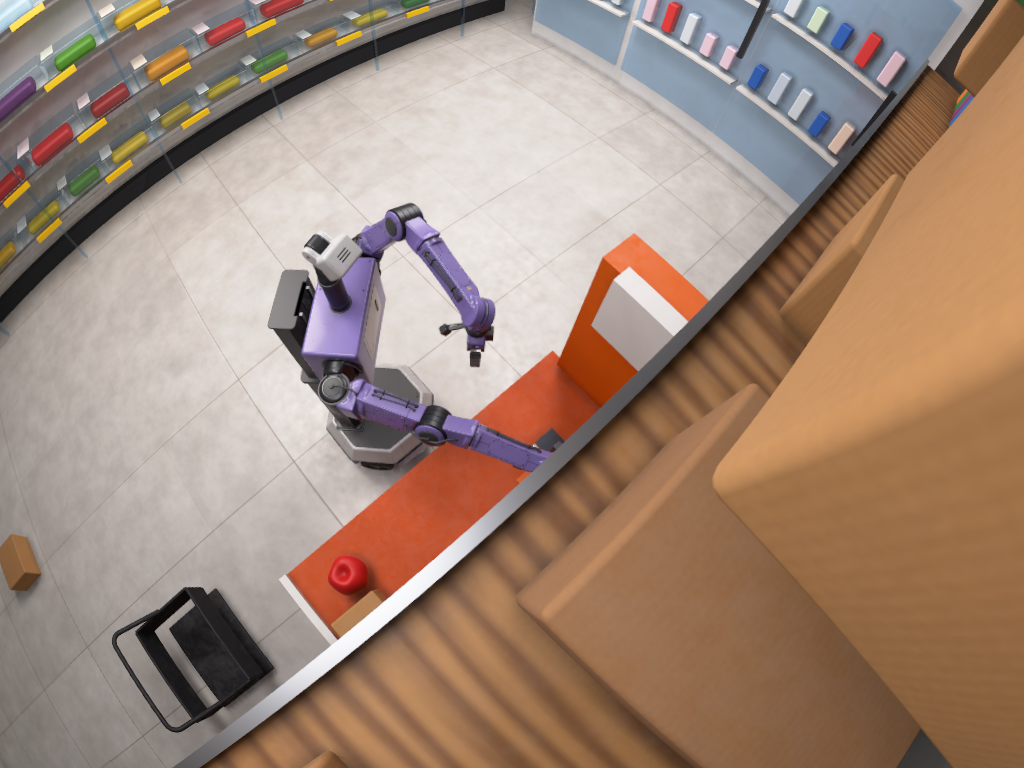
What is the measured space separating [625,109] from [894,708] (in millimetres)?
4183

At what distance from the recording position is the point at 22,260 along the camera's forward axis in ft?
7.65

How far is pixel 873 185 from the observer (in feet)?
2.99

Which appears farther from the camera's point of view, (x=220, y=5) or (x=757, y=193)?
(x=757, y=193)

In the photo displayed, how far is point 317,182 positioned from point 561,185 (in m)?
1.67

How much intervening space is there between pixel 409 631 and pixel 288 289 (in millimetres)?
1120

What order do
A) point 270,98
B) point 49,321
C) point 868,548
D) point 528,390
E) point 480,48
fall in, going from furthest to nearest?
point 480,48
point 270,98
point 49,321
point 528,390
point 868,548

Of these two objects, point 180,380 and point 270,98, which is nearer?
point 180,380

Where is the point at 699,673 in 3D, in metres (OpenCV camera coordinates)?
(0.154, 0.237, 0.335)

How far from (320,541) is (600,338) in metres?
1.69

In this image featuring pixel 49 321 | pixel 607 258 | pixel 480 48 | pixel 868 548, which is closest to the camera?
pixel 868 548

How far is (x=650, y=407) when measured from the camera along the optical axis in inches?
25.35

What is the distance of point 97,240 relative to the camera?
270.7 cm

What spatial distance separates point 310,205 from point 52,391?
7.300ft

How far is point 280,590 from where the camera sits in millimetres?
2086

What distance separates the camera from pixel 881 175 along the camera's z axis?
0.94m

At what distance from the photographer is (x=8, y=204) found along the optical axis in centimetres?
176.3

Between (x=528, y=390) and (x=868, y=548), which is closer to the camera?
(x=868, y=548)

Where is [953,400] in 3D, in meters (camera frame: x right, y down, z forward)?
(0.092, 0.003, 0.073)

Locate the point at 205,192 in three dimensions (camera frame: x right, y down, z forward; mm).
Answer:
(-2229, -1393, 2912)

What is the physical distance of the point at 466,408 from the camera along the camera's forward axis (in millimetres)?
2516

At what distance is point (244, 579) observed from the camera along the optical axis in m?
2.08

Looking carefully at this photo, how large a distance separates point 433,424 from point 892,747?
3.823 ft
